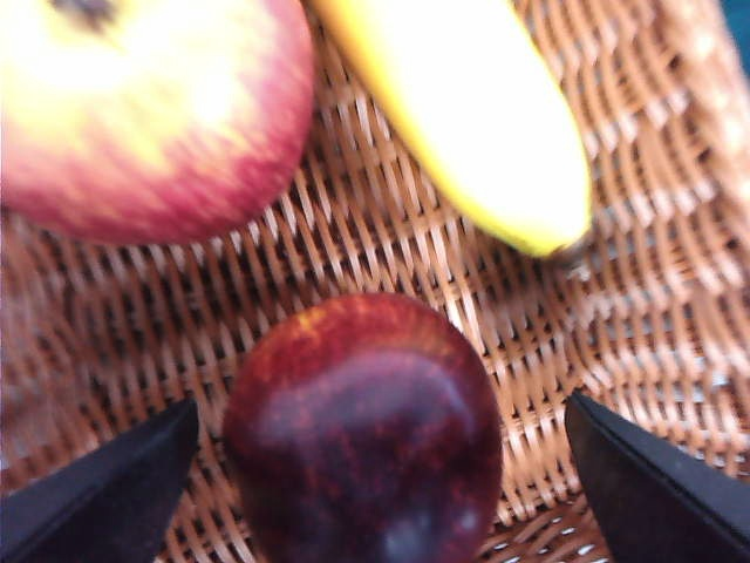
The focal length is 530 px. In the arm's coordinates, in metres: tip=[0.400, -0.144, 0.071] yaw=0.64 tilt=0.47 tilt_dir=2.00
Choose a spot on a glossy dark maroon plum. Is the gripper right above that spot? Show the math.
Glossy dark maroon plum: pixel (365, 428)
Going straight down, the gripper lands at: (388, 410)
Gap right in the image ≈ -0.007 m
Gap up in the image ≈ 0.001 m
Image right, in the arm's axes = (cos(yaw), sin(yaw)) = (cos(0.64), sin(0.64)) = (0.802, 0.597)
Image up, in the arm's axes = (-sin(yaw), cos(yaw)) = (-0.597, 0.802)
Move = gap right * image right + gap up * image up = -0.007 * (0.802, 0.597) + 0.001 * (-0.597, 0.802) = (-0.006, -0.003) m
Goal = tip + move = (0.400, -0.144) + (-0.006, -0.003) = (0.394, -0.147) m
Distance to move = sqrt((-0.006)^2 + (-0.003)^2) = 0.007 m
Lined up (within 0.02 m)? 0.007 < 0.02, so yes
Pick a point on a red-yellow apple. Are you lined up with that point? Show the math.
Red-yellow apple: pixel (147, 112)
Going straight down, the gripper lands at: (388, 410)
Gap right in the image ≈ -0.042 m
Gap up in the image ≈ 0.052 m
Image right, in the arm's axes = (cos(yaw), sin(yaw)) = (cos(0.64), sin(0.64)) = (0.802, 0.597)
Image up, in the arm's axes = (-sin(yaw), cos(yaw)) = (-0.597, 0.802)
Move = gap right * image right + gap up * image up = -0.042 * (0.802, 0.597) + 0.052 * (-0.597, 0.802) = (-0.065, 0.017) m
Goal = tip + move = (0.400, -0.144) + (-0.065, 0.017) = (0.335, -0.127) m
Distance to move = sqrt((-0.065)^2 + 0.017^2) = 0.067 m
Lined up (within 0.02 m)? 0.067 >= 0.02, so no
